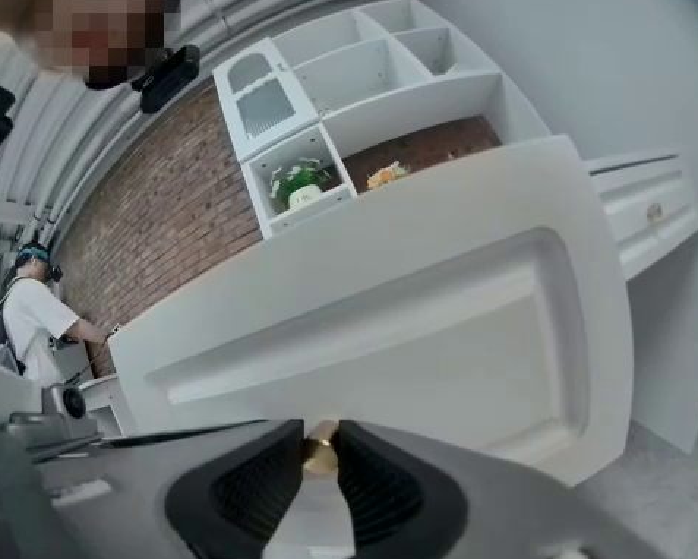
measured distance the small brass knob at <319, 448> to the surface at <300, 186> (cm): 73.0
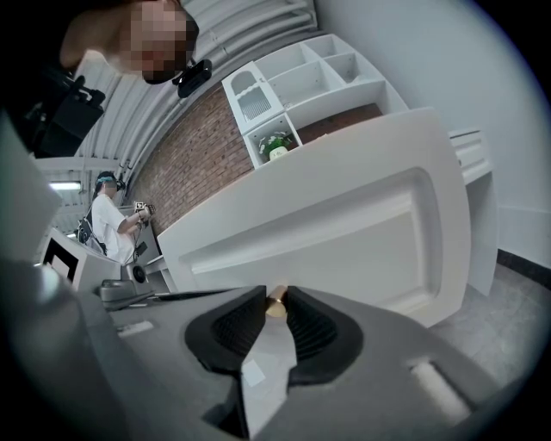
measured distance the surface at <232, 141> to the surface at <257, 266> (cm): 133.7
